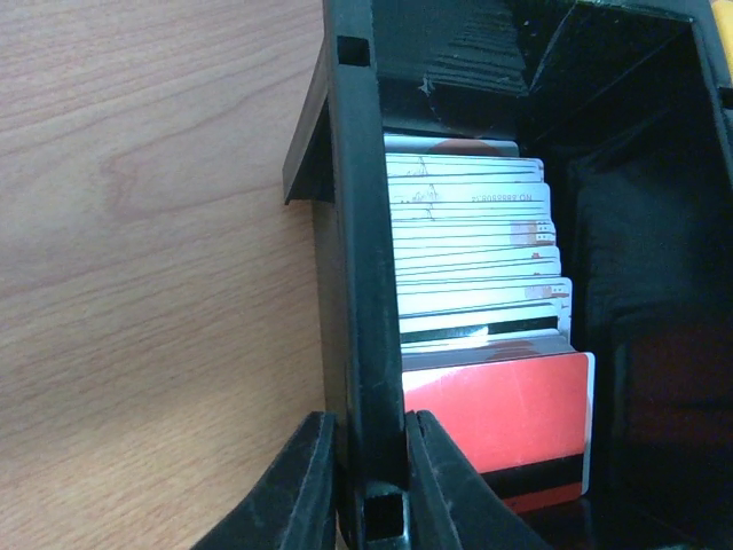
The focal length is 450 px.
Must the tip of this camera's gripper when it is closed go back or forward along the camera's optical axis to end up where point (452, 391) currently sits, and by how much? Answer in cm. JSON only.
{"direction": "forward", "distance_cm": 4.4}

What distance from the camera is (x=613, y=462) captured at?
0.161m

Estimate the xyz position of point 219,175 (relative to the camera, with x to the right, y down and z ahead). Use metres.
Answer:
(-0.051, -0.036, 0.160)

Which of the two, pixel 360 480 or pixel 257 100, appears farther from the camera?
pixel 257 100

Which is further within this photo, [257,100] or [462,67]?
[257,100]

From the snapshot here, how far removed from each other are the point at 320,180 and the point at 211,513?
0.110 meters

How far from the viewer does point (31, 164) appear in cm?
14.3

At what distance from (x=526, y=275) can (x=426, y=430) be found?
0.096 meters

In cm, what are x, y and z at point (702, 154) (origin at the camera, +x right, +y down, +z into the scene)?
(10.0, -3.6, 13.0)

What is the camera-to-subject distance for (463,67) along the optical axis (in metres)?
0.142

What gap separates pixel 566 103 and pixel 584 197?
3.6cm

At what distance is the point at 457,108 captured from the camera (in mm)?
162

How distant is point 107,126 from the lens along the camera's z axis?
5.97 inches

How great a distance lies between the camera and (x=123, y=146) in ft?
0.499

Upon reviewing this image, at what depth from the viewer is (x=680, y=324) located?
0.140 m

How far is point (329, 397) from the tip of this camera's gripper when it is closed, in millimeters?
49

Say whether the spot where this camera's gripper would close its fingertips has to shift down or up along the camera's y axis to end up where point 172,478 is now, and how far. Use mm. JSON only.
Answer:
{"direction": "down", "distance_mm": 27}

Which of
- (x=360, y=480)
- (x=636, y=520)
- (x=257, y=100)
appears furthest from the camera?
(x=257, y=100)

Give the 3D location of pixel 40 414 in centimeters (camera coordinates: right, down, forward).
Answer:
(-9.5, 4.0, 13.0)

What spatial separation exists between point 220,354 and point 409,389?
0.207ft

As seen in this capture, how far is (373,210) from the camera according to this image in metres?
0.087

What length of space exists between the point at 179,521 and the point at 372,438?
91 mm

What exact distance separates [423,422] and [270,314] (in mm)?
84

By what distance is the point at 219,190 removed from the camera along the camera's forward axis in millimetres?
159

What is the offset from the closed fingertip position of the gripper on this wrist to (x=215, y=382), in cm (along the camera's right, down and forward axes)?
(-4.9, 0.0, 5.1)

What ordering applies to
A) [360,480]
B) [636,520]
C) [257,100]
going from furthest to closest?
[257,100] > [636,520] > [360,480]

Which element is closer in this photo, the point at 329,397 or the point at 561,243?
the point at 329,397
